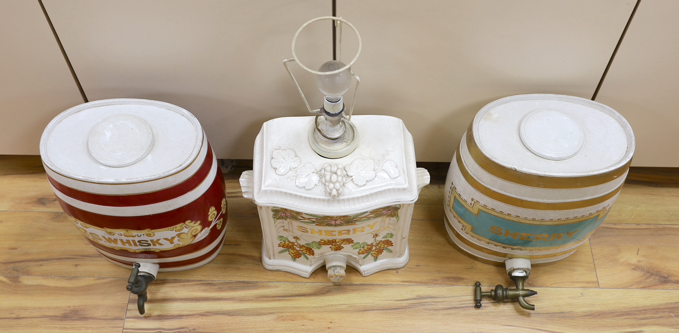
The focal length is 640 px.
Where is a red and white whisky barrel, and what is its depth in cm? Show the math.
Pixel: (138, 181)
Opposite edges: (59, 115), (219, 249)
Size in pixels = √((219 - 59)² + (249 - 115)²) = 209 px
Actual size ≈ 29.1 cm
Depth = focal length · actual size / size in pixels = 640 · 29.1 / 209 = 89.1 cm
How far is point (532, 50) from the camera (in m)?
0.913
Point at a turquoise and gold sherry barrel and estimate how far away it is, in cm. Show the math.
Pixel: (535, 177)
Opposite edges: (449, 238), (620, 116)
Size in pixels = √((620 - 449)² + (238 - 116)²) = 210 px
Actual size ≈ 29.5 cm
Depth = focal length · actual size / size in pixels = 640 · 29.5 / 210 = 89.9 cm
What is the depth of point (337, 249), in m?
0.950
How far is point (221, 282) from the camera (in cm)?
100.0
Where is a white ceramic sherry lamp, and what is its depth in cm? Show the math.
Pixel: (334, 183)
Opposite edges: (328, 16), (338, 281)
Size in pixels = √((338 - 328)² + (281 - 16)²) = 265 px
Actual size ≈ 36.7 cm
Depth = focal length · actual size / size in pixels = 640 · 36.7 / 265 = 88.6 cm
